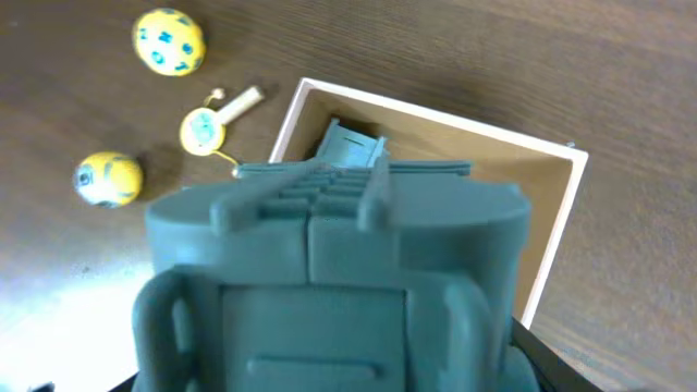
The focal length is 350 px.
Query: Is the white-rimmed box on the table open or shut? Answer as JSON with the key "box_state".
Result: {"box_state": "open"}
Query: How far does the camera sit from the point at column 357, row 117 in centimeters? Use a full sentence.
Result: From the lens, the point at column 357, row 117 is about 29.0 cm away.
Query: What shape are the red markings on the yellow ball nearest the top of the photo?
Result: The markings on that ball are blue rather than red, and they look like letters or small patches.
Query: Tell me by how much the point at column 583, row 276 is farther from the camera than the point at column 347, row 289. Measure in centimeters. Use a full sentence.
Result: Depth-wise, the point at column 583, row 276 exceeds the point at column 347, row 289 by 22.4 cm.
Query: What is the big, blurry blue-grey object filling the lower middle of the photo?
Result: It is the gripper that the camera is mounted with.
Query: Which lies at the greater depth: the point at column 327, row 48 or the spot near column 327, row 272? Use a full sentence.
Result: Of the point at column 327, row 48 and the spot near column 327, row 272, the one sitting further away is the point at column 327, row 48.
